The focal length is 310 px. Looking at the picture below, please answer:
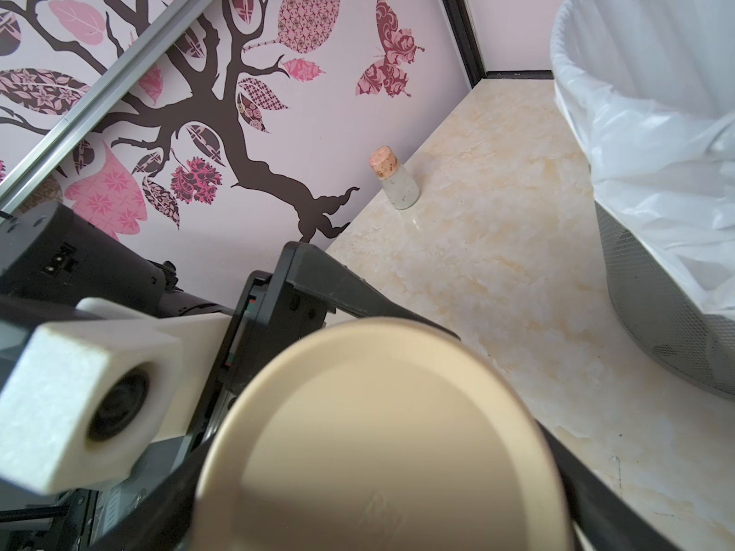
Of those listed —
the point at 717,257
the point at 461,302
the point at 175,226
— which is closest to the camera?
the point at 717,257

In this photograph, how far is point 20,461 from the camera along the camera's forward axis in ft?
0.23

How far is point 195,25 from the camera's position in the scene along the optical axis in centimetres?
49.5

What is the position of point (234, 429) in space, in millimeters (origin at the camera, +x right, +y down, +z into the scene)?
(-31, 33, 75)

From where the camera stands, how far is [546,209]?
44.5 centimetres

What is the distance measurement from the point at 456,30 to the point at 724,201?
0.75m

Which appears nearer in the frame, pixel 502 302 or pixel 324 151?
pixel 502 302

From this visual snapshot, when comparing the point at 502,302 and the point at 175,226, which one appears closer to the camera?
the point at 502,302

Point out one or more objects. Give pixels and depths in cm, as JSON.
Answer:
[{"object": "beige lid", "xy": [380, 444], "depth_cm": 7.2}]

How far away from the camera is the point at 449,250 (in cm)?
50.9

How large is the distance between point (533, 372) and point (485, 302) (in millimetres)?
106

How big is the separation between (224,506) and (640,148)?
0.17 meters

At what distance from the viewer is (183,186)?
589mm

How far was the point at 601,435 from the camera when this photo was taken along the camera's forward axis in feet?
0.96

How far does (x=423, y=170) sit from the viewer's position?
2.170ft

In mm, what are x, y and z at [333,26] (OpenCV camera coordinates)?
(-64, -444, 581)

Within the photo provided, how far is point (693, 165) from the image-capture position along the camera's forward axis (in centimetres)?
10.6

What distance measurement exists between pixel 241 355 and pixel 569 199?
1.553 ft
